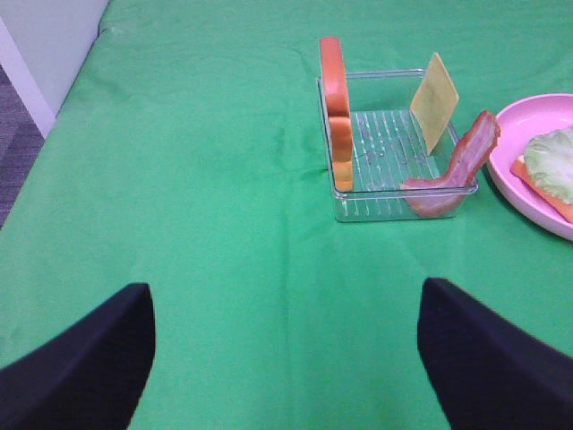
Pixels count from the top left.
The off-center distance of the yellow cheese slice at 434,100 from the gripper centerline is 7 inches to the right.
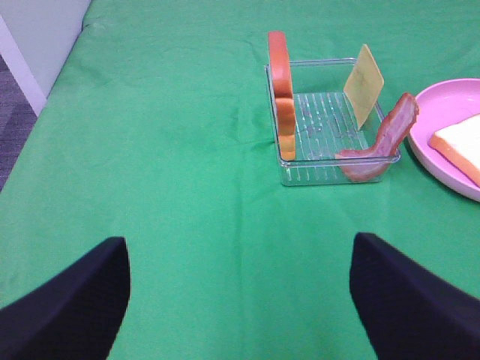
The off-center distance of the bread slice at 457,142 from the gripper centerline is 10 inches to the right.
